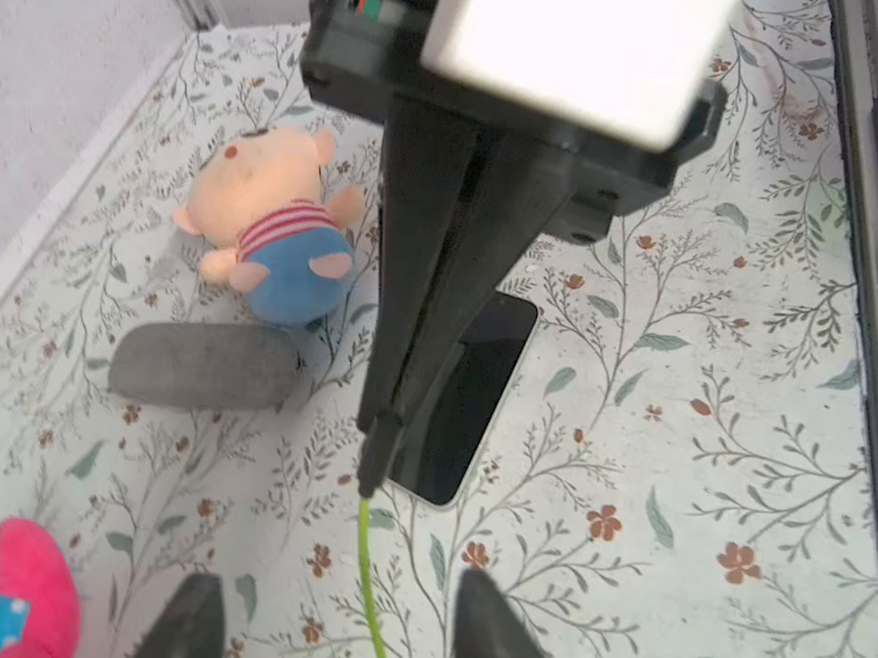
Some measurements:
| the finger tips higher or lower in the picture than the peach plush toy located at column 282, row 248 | lower |
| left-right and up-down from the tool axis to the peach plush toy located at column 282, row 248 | left by 5.1 centimeters, down by 10.1 centimeters |
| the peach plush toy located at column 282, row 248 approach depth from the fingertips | 33.4 centimeters |
